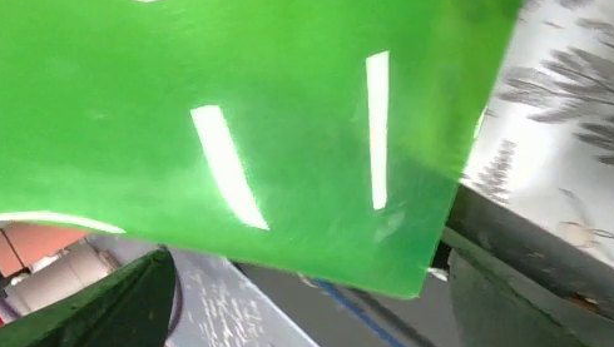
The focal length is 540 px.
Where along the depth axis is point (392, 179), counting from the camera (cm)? 17.5 centimetres.
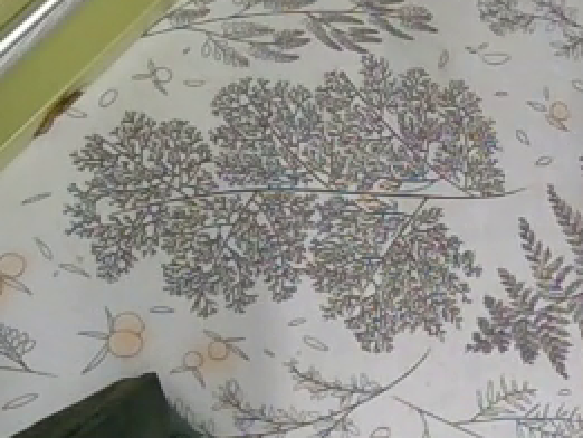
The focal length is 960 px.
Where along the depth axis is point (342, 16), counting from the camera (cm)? 36.1 centimetres.
